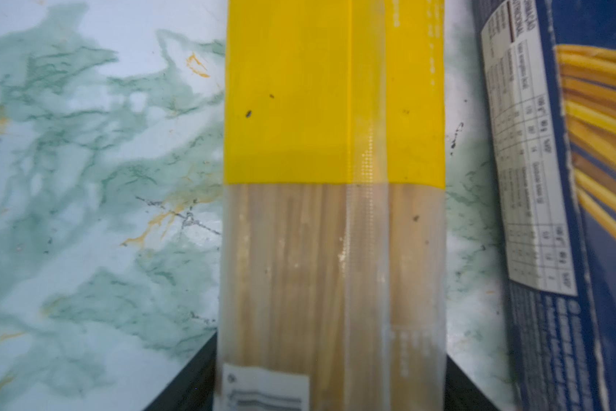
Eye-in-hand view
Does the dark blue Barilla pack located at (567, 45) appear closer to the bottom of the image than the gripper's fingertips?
no

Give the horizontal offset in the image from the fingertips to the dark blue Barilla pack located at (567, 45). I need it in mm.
83 to the right

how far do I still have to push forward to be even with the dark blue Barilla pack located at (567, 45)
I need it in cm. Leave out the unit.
3.0

